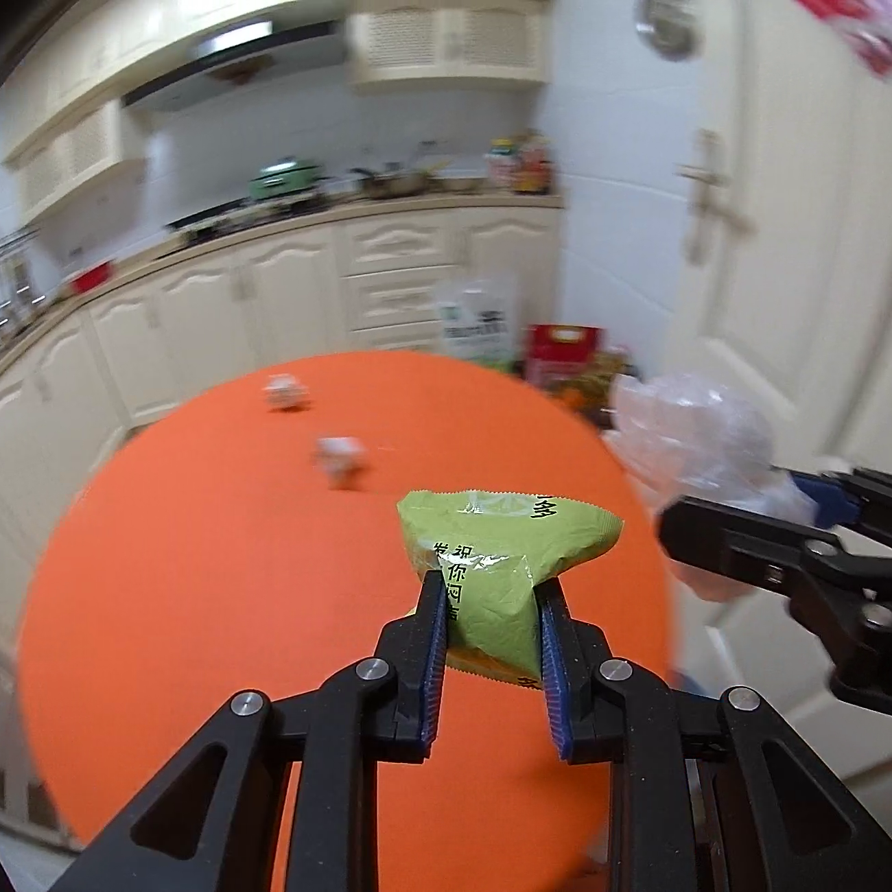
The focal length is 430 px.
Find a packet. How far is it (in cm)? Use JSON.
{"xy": [493, 546], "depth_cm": 11.6}
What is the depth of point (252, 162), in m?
1.35
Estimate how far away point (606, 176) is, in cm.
100.0
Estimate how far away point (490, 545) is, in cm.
11.7
